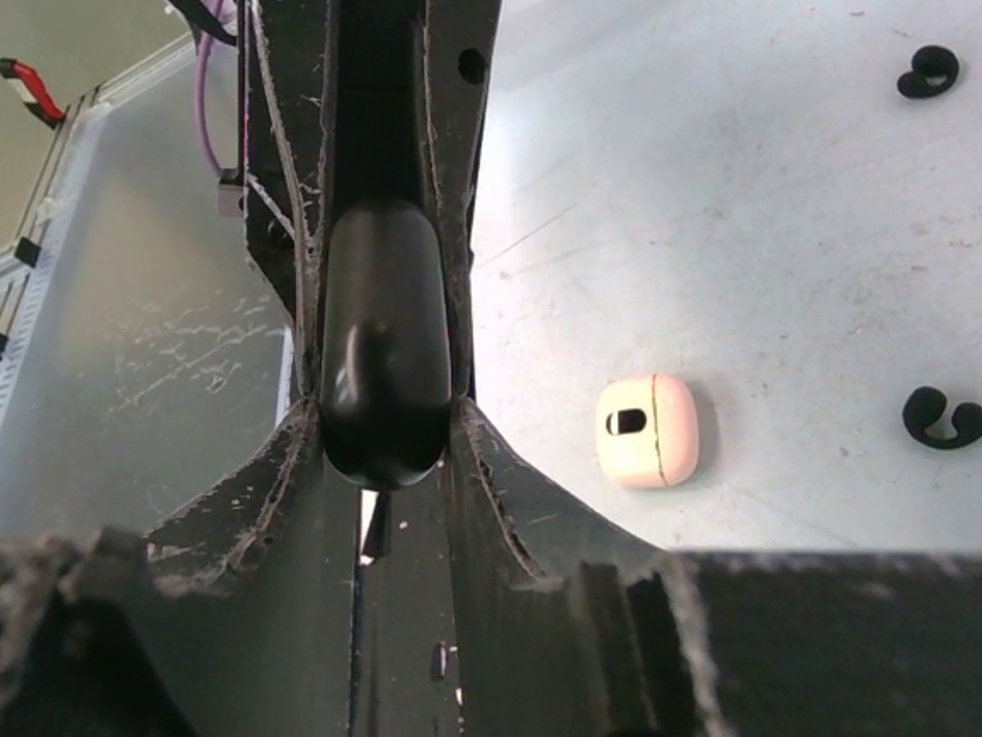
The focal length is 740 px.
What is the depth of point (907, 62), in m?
0.379
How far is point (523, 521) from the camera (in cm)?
8.5
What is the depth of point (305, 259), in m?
0.164
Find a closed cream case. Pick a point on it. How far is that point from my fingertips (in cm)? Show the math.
Where the fingertips would meet: pixel (385, 418), depth ≈ 14.9 cm
Closed cream case: pixel (647, 431), depth ≈ 32.9 cm
Ahead = object depth − fingertip depth = 32.9 − 14.9 = 18.0 cm
Right of the fingertips ≈ 11.7 cm
Down from the fingertips ≈ 2.8 cm
Distance = √(ahead² + right² + down²) = √(18.0² + 11.7² + 2.8²) = 21.7 cm
